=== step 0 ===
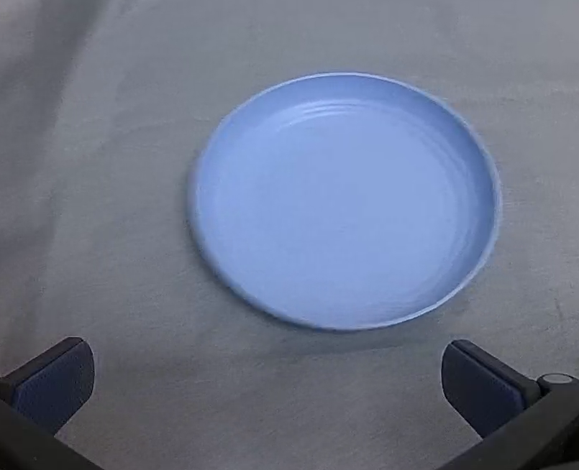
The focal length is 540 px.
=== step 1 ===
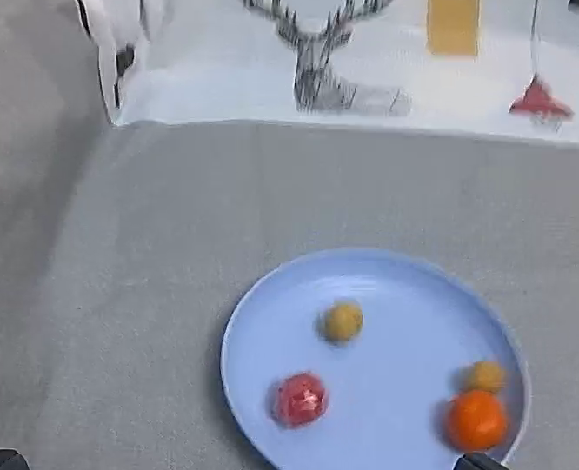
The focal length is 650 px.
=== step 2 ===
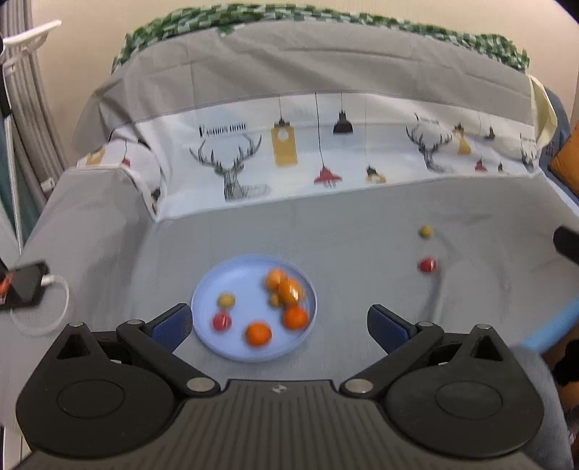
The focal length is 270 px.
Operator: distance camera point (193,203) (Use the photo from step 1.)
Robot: About 0.540 meters from the camera.
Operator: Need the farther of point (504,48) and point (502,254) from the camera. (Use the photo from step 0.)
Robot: My answer is point (504,48).
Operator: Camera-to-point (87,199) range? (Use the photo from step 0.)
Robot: Roughly 0.376 meters from the viewpoint.
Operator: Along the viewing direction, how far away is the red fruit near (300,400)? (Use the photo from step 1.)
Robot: Around 0.381 meters.
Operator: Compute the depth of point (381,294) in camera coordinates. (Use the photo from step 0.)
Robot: Maybe 0.328 meters.
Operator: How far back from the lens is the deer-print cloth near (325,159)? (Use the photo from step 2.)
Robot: Its depth is about 0.737 meters.
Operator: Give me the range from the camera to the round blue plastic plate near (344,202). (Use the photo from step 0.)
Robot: Roughly 0.362 meters from the viewpoint.
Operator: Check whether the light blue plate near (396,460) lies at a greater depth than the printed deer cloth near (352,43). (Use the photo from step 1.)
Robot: no
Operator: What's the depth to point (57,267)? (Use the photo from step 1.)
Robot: 0.447 meters, roughly.
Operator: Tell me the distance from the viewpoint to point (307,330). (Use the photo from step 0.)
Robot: The camera is 0.322 meters from point (307,330).
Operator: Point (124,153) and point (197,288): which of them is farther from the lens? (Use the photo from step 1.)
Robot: It would be point (124,153).
